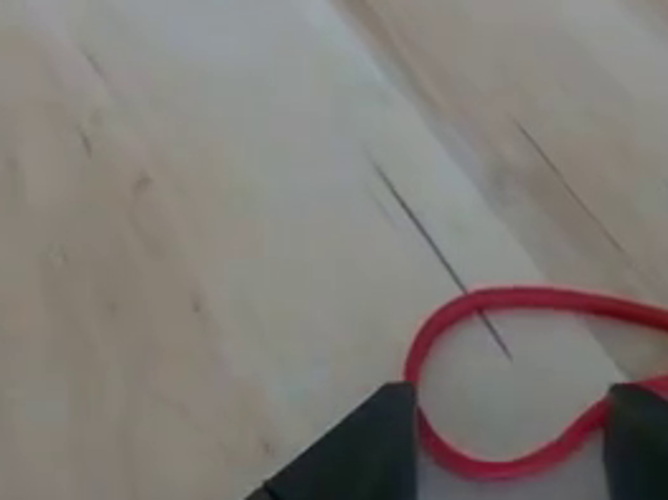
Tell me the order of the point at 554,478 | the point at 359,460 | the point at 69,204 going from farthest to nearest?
the point at 69,204 → the point at 554,478 → the point at 359,460

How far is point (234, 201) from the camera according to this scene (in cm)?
12.3

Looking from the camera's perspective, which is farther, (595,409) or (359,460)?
(595,409)

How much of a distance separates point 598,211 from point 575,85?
2.4cm

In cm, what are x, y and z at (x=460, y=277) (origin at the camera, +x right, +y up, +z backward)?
(1.8, -0.4, -11.6)

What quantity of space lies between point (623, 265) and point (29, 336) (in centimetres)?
8.3

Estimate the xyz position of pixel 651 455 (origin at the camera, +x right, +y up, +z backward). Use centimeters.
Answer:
(3.4, -2.2, -8.3)

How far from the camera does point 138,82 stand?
0.439 ft

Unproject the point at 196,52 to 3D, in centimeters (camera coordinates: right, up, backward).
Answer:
(-2.1, 3.1, -13.6)

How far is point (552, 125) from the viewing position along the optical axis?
127mm

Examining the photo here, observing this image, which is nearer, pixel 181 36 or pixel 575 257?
pixel 575 257

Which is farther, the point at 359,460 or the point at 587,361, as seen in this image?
the point at 587,361

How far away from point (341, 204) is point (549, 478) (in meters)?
0.049

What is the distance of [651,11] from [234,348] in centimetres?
8.9

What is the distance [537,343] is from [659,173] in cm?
3.5

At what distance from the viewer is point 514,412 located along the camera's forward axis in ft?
0.350

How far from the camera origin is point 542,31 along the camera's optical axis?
0.443 feet

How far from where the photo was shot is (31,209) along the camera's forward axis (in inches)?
4.90

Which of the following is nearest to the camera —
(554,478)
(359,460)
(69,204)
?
(359,460)

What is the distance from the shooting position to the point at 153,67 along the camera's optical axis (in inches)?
5.31

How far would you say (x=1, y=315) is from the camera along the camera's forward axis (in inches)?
4.61

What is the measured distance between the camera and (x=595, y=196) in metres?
0.120
